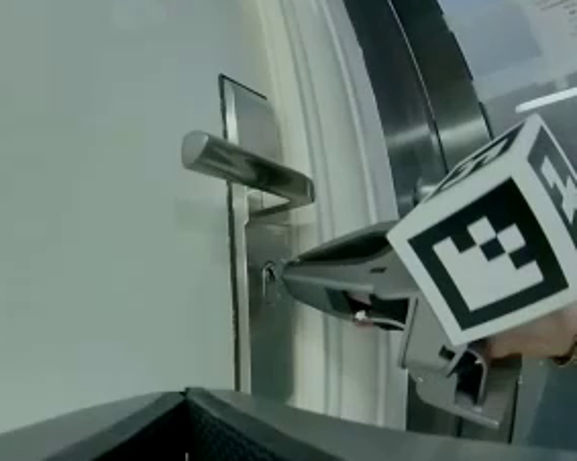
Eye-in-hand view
lens-to-point at <296, 443> distance (millimeters)	67
lens-to-point at <54, 109> distance (millimeters)	159
lens-to-point at <284, 239> distance (millimeters)	316
lens-to-point at <247, 260> distance (millimeters)	275
